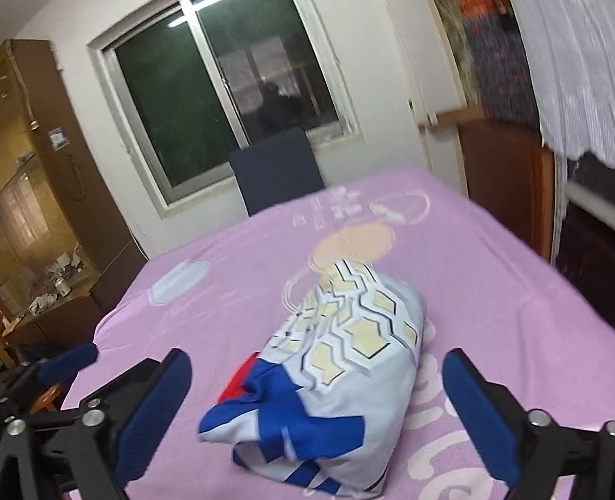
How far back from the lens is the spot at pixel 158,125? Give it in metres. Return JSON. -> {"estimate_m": 1.50}
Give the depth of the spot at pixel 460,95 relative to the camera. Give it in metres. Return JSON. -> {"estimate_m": 1.26}
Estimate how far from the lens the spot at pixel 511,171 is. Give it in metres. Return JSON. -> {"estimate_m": 1.04}
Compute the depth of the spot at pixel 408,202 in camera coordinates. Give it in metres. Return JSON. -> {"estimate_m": 0.63}
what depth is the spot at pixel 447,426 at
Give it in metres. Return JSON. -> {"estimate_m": 0.22}
